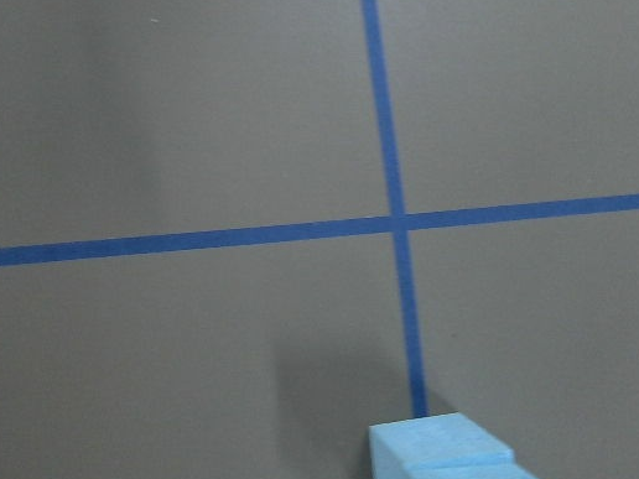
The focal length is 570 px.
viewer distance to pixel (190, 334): 33 cm
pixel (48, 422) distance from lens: 32 cm
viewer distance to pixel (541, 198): 37 cm
